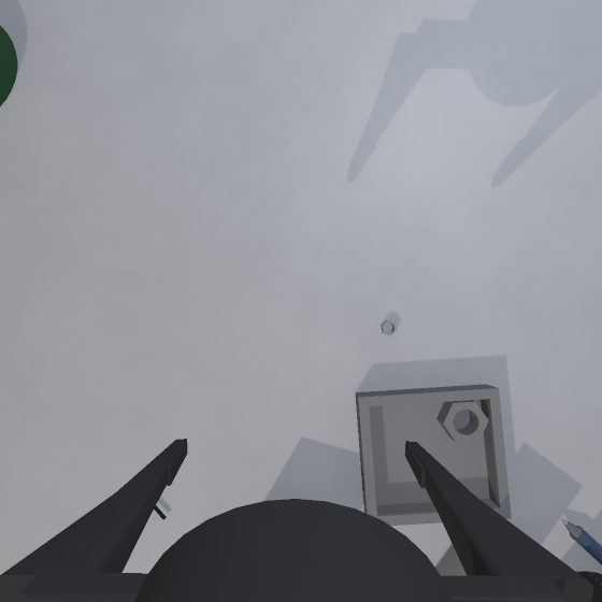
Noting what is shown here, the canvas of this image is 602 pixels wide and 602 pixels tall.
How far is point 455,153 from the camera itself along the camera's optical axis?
27.6 centimetres

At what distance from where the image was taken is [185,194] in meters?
0.278

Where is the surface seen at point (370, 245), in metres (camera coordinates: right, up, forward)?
(0.050, 0.040, 0.273)

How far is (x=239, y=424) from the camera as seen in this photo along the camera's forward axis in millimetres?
268

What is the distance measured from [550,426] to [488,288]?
10.4 centimetres

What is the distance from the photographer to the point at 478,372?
0.267m

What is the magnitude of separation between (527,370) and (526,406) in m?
0.025

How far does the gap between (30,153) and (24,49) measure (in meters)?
0.080

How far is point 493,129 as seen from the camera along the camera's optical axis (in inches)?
10.87

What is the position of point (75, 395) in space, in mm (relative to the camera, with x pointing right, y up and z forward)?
(-161, -67, 271)

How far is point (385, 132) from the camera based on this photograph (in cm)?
27.8

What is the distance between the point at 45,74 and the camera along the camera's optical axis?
11.22 inches

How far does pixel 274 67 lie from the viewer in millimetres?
282

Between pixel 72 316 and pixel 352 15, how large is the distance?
30.2 cm

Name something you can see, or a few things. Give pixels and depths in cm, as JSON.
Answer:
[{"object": "nut", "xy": [393, 327], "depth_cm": 26.5}, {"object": "tray", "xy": [429, 432], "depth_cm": 26.2}]
